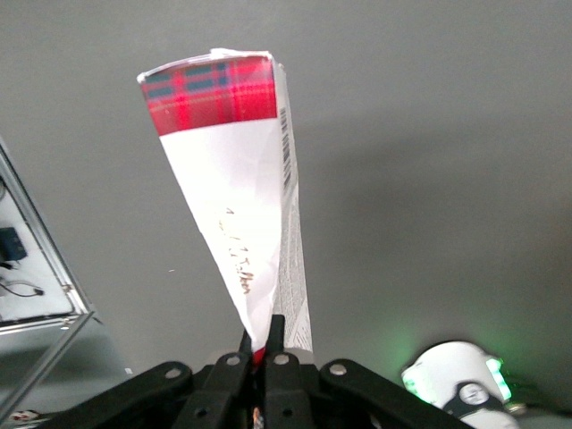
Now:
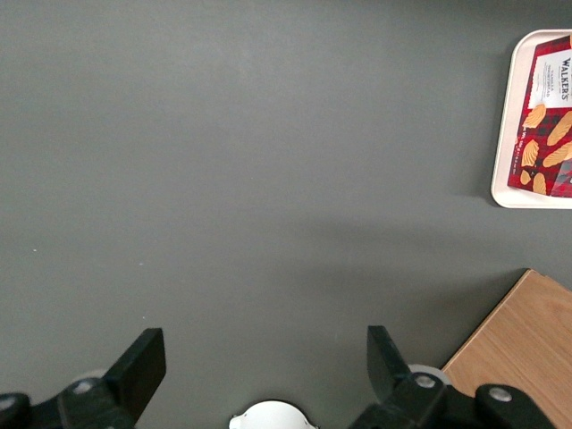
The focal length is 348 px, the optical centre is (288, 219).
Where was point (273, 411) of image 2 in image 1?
[449, 352]
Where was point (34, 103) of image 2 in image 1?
[128, 121]
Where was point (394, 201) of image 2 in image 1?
[546, 96]
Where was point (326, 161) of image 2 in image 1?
[457, 77]
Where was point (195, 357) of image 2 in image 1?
[354, 324]
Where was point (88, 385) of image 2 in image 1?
on the gripper
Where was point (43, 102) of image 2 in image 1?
[137, 117]
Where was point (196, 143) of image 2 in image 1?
[307, 106]
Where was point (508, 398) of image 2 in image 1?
on the gripper
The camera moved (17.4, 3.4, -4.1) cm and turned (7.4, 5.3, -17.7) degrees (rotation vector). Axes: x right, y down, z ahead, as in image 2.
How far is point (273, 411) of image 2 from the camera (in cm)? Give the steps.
Match in image 1: (449, 352)
Lens distortion: small
With the camera's turn undone = (449, 352) rotated by (-7.4, -5.3, 17.7) degrees = (365, 441)
Shift in x = 365 - 273 = 92 px
Pixels from centre = 365 - 288 = 77 px
Depth = (focal length * move right - pixels from centre * move ahead) / shift = (348 * 17.4 - 77 * (-4.1)) / 92 = (6055.2 - (-315.7)) / 92 = 6370.9 / 92 = 69.2 cm
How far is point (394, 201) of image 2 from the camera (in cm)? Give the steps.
Match in image 1: (546, 96)
Lens distortion: small
With the camera's turn undone = (546, 96) rotated by (-7.4, -5.3, 17.7) degrees = (511, 221)
Shift in x = 511 - 394 = 117 px
Pixels from centre = 511 - 288 = 223 px
Depth = (focal length * move right - pixels from centre * move ahead) / shift = (348 * 17.4 - 223 * (-4.1)) / 117 = (6055.2 - (-914.3)) / 117 = 6969.5 / 117 = 59.6 cm
